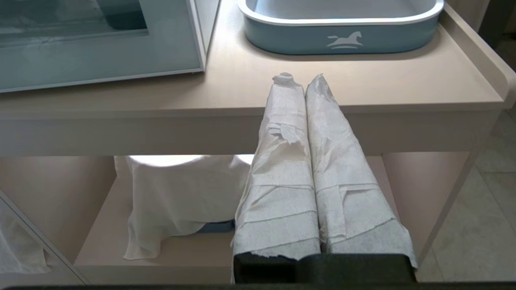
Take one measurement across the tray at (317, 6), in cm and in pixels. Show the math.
Real span ≈ 33.3 cm
Endpoints: (240, 9), (443, 2)
Span in the image = √((443 − 240)² + (9 − 2)²) = 203 px
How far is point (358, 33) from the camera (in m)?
0.515
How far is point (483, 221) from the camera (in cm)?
126.7
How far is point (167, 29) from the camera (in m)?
0.450
